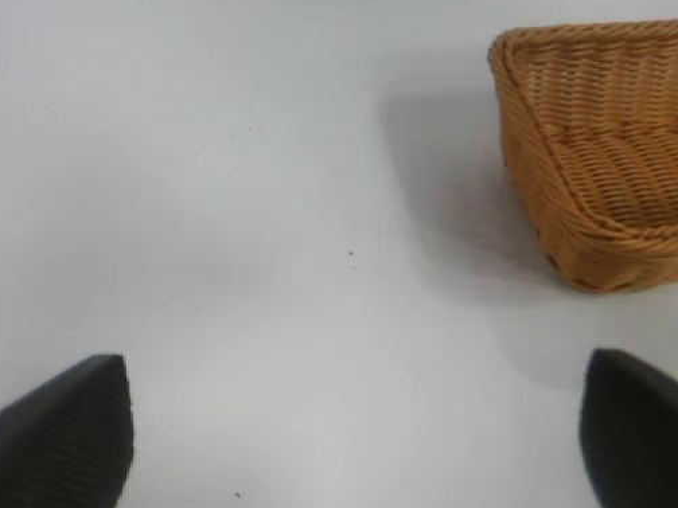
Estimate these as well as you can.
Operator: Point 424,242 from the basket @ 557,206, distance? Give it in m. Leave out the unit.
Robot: 0.106
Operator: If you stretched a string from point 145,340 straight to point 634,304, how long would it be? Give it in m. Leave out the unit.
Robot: 0.303
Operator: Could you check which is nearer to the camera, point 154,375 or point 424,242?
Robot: point 154,375
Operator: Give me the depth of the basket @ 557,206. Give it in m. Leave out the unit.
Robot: 0.390
